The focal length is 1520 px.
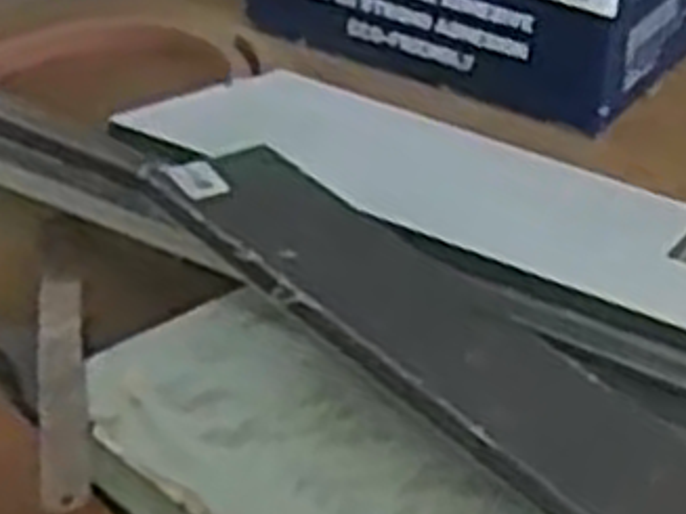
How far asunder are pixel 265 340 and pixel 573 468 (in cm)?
19.4

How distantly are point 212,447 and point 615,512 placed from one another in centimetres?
19.3

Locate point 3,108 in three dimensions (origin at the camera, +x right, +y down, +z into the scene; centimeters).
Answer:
(-21.8, -9.9, 104.5)

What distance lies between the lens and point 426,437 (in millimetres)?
710

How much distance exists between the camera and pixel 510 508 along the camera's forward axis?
0.665m

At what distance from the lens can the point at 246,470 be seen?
70.0cm

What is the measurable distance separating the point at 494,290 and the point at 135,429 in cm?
18.7

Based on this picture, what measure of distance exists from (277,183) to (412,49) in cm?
28.4

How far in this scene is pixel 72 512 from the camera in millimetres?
678

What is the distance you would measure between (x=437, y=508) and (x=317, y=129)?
305mm

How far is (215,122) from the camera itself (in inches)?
35.73

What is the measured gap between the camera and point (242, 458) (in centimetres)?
70.7

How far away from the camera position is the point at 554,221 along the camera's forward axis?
0.851m

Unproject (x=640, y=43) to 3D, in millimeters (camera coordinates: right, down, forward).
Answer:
(205, -148, 1032)

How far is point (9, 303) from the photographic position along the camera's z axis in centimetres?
82.5

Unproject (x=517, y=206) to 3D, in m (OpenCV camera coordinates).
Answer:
(0.098, -0.028, 0.856)

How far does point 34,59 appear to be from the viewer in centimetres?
110.1
